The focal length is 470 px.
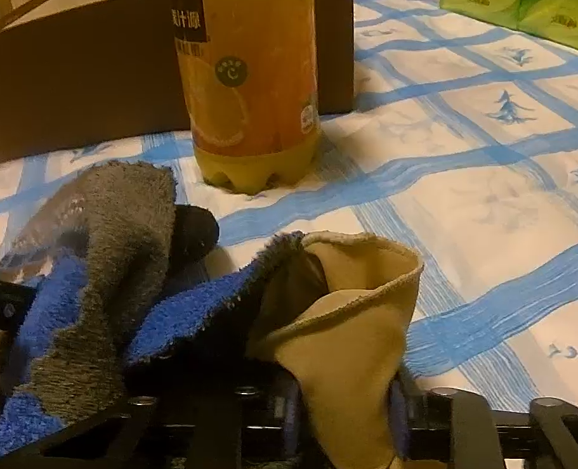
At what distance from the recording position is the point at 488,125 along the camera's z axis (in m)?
0.335

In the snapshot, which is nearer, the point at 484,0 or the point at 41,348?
the point at 41,348

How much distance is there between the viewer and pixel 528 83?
39.3cm

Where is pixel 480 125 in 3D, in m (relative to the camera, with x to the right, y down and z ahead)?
(0.143, -0.085, 0.334)

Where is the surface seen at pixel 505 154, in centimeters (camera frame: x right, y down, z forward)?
(14.6, -5.7, 29.9)

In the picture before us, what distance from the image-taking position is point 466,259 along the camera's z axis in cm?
22.7

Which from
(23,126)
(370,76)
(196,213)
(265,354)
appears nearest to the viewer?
(265,354)

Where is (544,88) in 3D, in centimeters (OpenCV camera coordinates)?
(23.6, -14.2, 38.6)

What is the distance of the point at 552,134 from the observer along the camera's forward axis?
0.318 m

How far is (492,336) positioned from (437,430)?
0.123 meters

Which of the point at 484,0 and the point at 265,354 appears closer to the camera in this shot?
the point at 265,354

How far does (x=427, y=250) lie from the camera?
0.236 metres

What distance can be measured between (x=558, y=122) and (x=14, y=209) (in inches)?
16.90

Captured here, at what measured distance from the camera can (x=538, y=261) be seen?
0.717 feet

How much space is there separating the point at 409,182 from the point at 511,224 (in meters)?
0.069

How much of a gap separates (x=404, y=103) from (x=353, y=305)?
0.973 feet

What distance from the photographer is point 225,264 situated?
0.246 meters

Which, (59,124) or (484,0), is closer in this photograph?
(59,124)

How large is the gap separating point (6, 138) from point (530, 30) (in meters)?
0.611

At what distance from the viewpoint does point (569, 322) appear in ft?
0.613

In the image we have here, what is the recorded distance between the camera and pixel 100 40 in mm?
317

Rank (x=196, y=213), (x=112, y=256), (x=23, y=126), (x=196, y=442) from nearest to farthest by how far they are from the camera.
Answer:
(x=196, y=442) < (x=112, y=256) < (x=196, y=213) < (x=23, y=126)

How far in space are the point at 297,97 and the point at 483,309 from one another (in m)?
0.160
